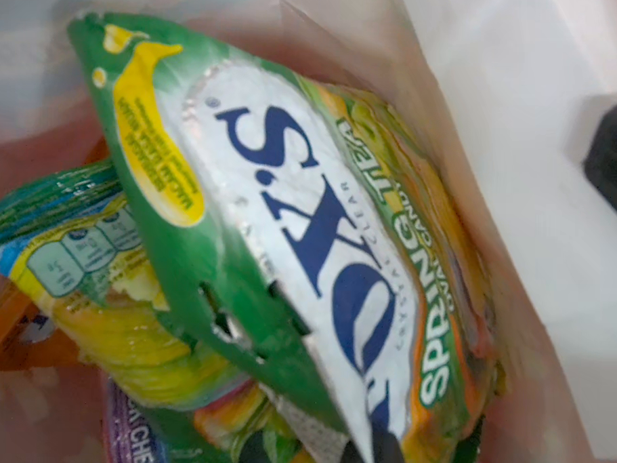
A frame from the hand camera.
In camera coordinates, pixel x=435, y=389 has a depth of 106 millimetres.
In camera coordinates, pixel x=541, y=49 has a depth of 83 millimetres.
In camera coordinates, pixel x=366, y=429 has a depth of 84 millimetres.
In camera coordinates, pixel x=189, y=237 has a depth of 86 millimetres.
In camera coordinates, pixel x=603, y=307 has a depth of 92 millimetres.
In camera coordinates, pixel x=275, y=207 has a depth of 86 millimetres.
